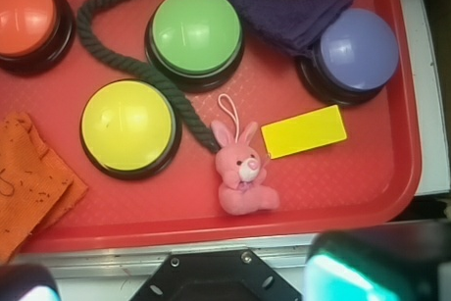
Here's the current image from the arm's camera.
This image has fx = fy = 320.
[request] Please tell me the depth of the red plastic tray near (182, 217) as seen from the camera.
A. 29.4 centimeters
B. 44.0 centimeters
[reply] A
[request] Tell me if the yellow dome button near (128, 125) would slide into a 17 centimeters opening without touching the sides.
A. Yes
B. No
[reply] A
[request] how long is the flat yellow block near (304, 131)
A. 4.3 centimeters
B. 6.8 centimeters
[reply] B
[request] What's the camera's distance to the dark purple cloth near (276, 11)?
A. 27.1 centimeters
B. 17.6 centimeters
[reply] A
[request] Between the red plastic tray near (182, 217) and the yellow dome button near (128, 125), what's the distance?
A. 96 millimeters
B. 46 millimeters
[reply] A
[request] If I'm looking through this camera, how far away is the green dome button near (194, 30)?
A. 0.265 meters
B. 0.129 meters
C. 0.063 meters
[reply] A
